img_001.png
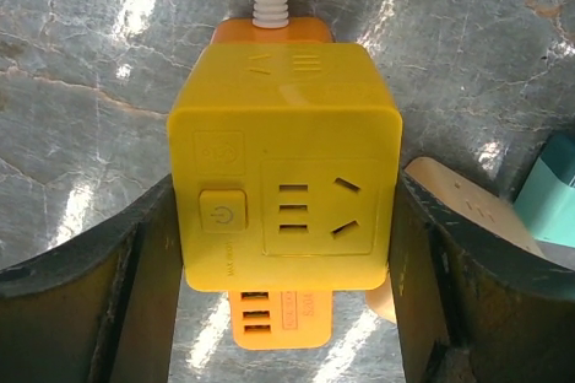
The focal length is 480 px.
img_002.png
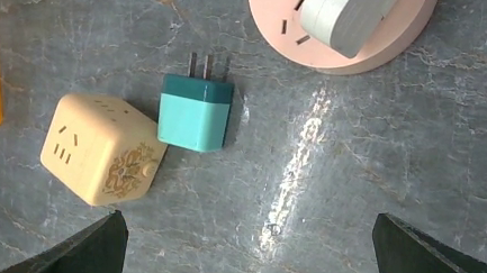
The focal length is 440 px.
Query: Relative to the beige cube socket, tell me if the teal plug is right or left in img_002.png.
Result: right
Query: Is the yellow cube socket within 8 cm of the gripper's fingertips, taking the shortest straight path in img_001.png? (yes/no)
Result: yes
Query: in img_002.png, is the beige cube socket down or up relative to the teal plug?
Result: down
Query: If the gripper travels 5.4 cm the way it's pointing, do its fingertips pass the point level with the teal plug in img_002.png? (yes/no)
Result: no
